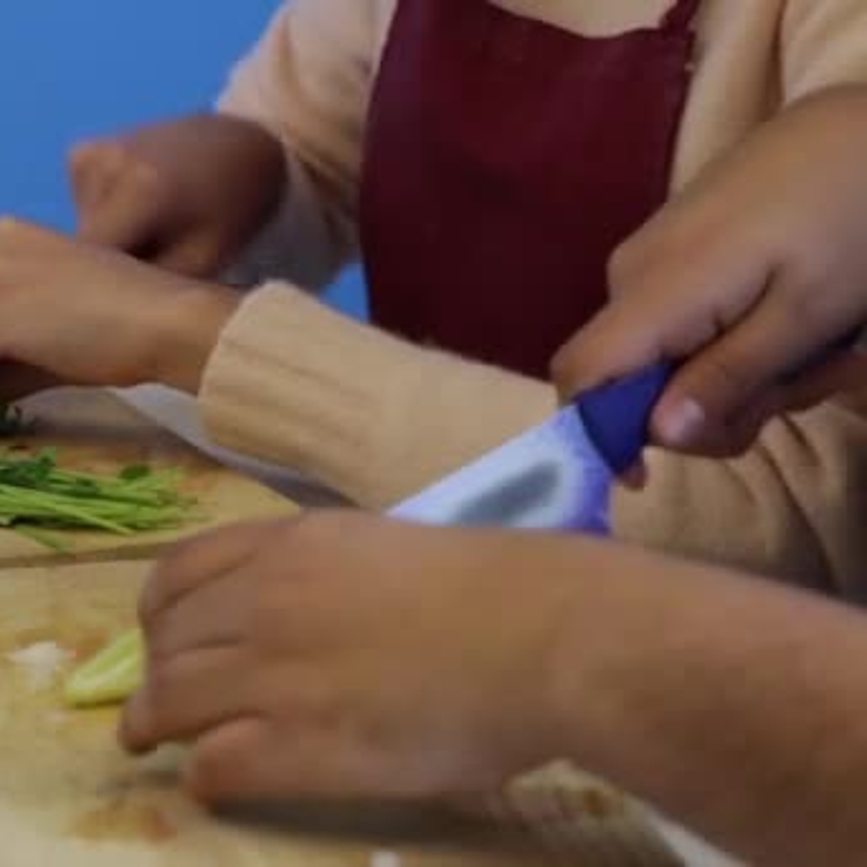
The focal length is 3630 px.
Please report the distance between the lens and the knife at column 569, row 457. About 1.44 meters.
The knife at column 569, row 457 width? About 0.05 meters.
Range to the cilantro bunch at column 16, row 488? About 1.72 meters.
